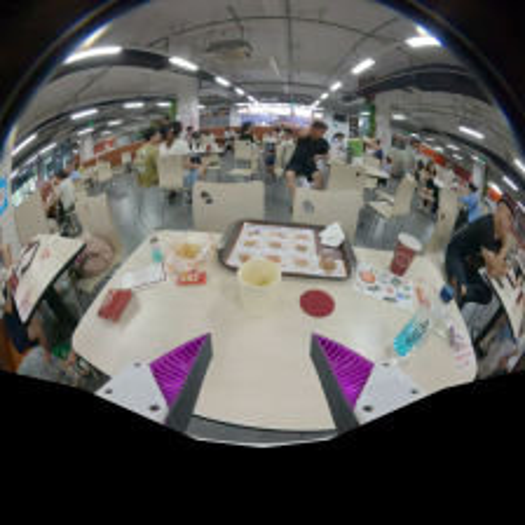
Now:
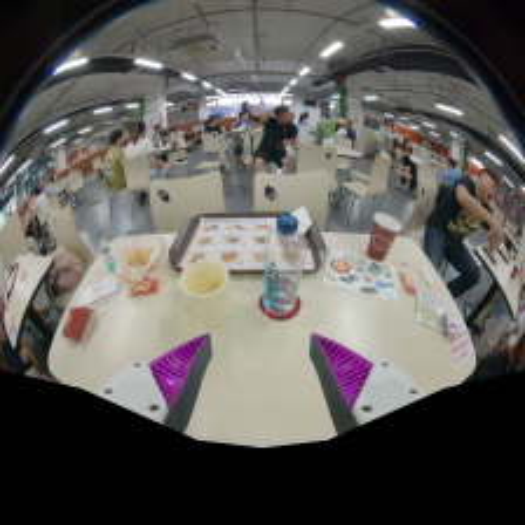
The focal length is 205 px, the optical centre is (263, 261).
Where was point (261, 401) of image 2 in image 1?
[298, 383]
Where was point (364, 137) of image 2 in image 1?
[391, 156]
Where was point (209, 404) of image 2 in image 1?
[252, 384]
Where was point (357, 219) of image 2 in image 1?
[379, 237]
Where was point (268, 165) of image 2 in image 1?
[298, 178]
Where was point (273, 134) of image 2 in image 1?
[305, 149]
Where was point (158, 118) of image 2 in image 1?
[189, 119]
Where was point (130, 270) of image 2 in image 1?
[179, 261]
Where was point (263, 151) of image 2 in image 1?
[295, 164]
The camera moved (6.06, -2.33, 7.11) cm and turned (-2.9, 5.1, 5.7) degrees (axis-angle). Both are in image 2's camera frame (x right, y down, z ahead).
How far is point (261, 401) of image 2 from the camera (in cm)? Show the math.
Same point in image 1: (298, 383)
Lens distortion: too large to triangulate
Depth by eye ≈ 27.8 cm
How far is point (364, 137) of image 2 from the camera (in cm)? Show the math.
Same point in image 1: (391, 156)
Lens distortion: too large to triangulate
Depth by eye ≈ 502.9 cm
